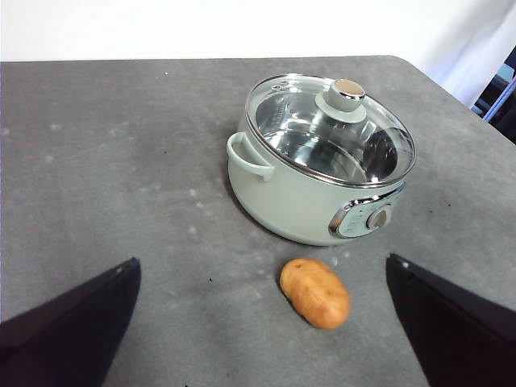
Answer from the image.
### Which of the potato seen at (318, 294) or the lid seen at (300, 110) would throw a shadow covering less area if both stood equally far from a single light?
the potato

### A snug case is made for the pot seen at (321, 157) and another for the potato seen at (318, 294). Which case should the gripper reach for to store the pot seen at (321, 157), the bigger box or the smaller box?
the bigger box

